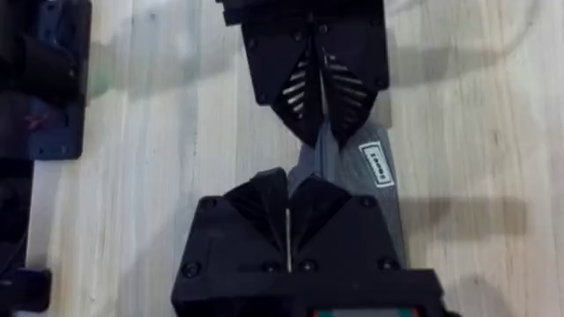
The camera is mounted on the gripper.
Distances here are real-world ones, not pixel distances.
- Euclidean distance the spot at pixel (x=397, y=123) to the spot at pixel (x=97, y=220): 0.337 meters
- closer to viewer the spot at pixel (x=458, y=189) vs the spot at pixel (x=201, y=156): the spot at pixel (x=458, y=189)
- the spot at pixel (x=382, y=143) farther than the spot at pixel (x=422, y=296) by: 0.157 meters
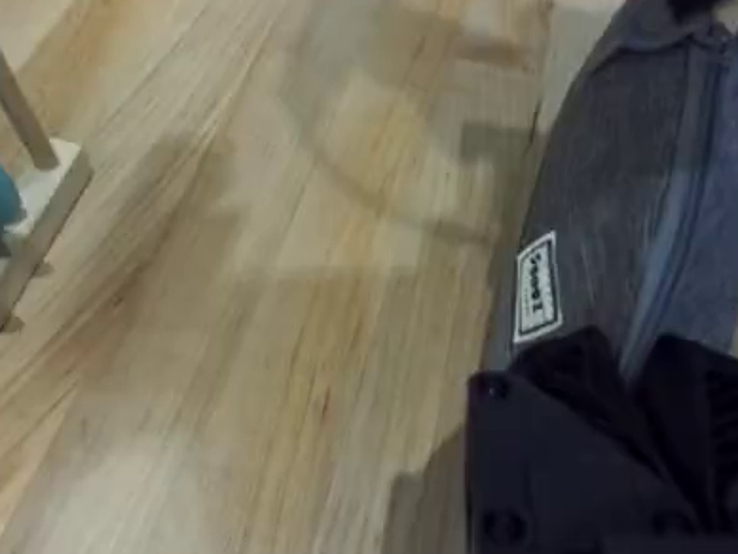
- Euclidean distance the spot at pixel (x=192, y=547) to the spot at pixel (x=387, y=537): 0.061 meters
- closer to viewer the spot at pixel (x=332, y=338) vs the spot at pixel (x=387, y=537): the spot at pixel (x=387, y=537)
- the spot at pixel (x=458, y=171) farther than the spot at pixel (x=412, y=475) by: 0.074 meters
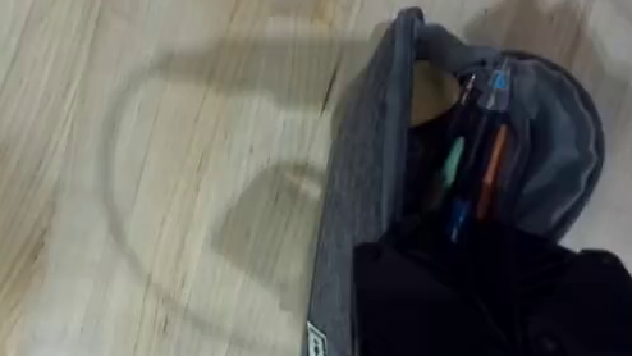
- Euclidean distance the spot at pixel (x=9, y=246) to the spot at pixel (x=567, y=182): 0.310 meters
